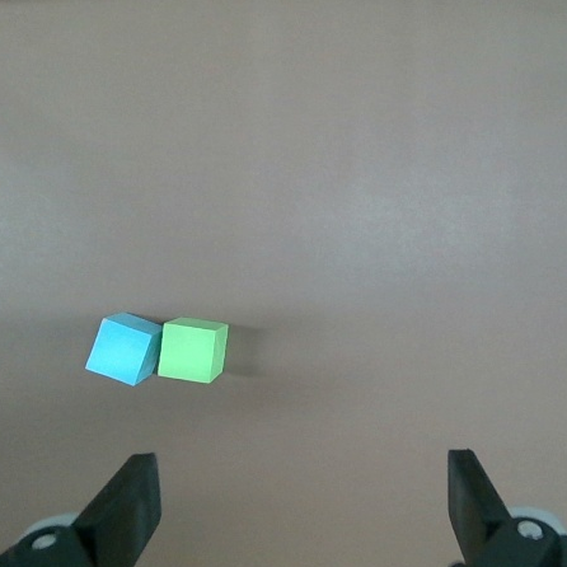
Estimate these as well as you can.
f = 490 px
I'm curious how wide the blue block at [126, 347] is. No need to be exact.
7 centimeters
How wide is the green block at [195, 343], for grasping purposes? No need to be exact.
7 centimeters
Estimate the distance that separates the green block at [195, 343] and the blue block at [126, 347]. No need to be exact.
8 centimeters
